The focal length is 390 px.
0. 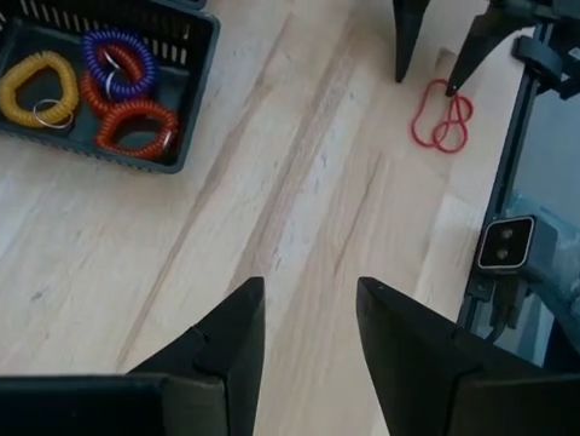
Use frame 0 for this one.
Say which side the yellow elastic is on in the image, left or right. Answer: Left
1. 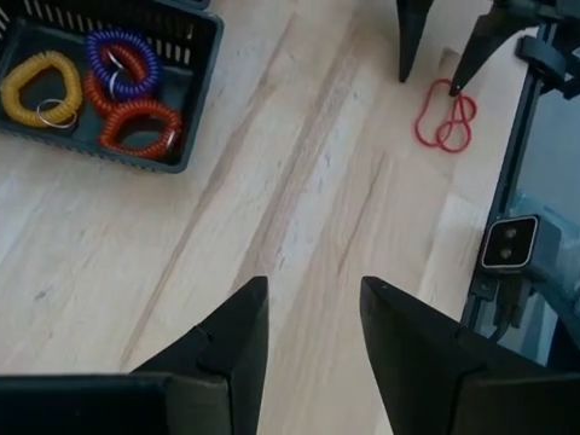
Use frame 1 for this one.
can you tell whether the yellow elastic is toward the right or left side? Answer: Left
